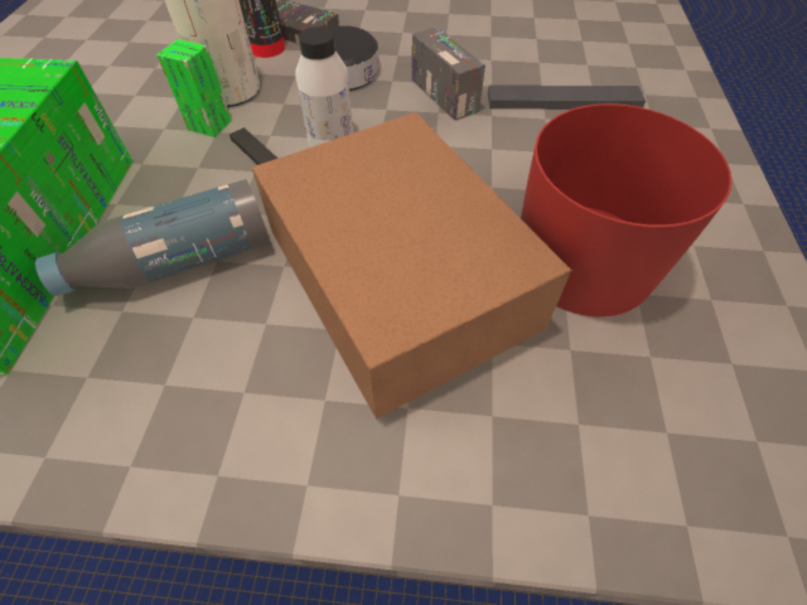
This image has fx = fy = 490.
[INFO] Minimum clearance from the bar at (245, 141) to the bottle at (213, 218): 5.5 centimetres
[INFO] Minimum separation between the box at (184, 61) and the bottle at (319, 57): 8.8 centimetres
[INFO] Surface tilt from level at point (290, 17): 0°
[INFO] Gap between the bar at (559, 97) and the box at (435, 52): 1.4 centimetres
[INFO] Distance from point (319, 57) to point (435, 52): 13.8 centimetres
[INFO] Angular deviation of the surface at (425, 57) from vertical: 0°
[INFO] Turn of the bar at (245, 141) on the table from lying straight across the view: 49°
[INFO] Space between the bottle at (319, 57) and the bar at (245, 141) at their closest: 3.7 centimetres
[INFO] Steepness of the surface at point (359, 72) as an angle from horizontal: 90°
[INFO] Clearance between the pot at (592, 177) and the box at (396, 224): 1.0 centimetres
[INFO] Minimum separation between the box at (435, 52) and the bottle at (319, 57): 10.2 centimetres
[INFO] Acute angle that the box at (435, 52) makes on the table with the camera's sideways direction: 60°
